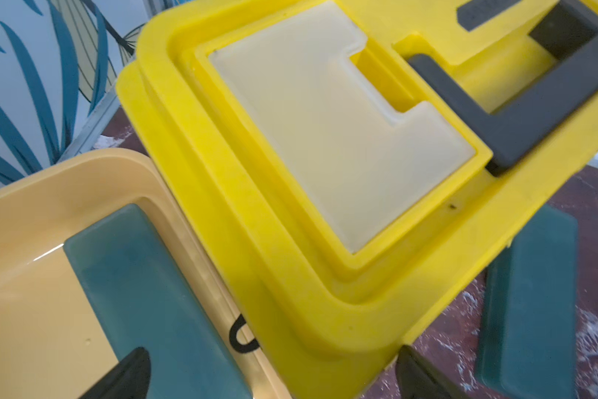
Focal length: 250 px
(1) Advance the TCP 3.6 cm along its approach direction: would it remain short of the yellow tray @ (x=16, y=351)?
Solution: yes
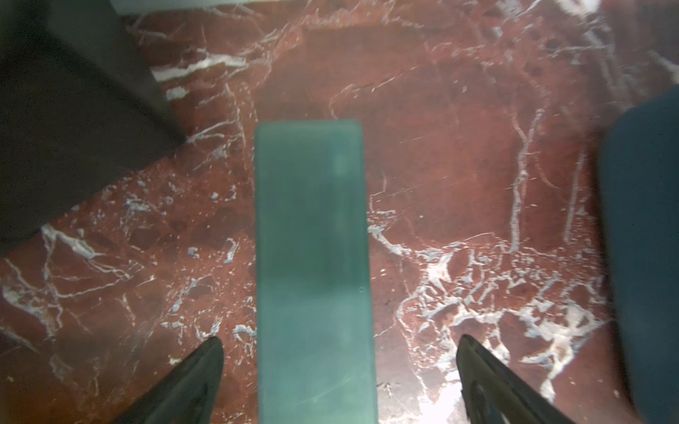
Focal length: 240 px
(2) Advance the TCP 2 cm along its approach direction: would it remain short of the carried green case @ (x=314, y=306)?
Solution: yes
